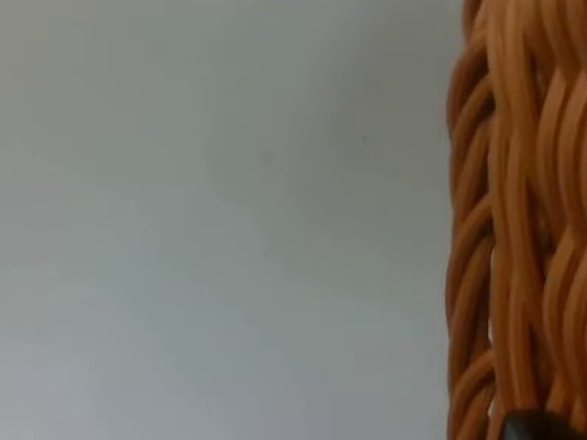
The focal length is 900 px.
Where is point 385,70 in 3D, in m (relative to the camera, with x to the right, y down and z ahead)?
(0.040, -0.066, 0.402)

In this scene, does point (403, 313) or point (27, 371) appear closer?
point (27, 371)

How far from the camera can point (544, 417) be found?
0.140 metres

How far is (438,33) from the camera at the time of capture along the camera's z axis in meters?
0.418

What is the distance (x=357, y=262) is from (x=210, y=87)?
0.099 meters

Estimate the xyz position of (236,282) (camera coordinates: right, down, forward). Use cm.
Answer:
(-2.3, 2.5, 35.9)

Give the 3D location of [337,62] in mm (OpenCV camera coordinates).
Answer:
(18, -67, 389)

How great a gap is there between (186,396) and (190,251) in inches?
2.19

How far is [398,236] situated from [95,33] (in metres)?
0.158

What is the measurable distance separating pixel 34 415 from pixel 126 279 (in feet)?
0.191

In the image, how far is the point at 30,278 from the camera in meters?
0.316

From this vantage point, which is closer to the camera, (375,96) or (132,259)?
(132,259)

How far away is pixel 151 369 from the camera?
0.339 m

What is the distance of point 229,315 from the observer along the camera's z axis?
1.171 feet

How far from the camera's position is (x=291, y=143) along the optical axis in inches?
14.77

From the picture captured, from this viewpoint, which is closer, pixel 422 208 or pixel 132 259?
pixel 132 259

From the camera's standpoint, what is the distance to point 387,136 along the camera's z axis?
0.401m

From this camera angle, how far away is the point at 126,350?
334 millimetres

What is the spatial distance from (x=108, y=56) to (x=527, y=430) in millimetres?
243

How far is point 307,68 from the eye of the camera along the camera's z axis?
0.381 metres

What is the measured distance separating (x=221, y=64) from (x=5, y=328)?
132 mm
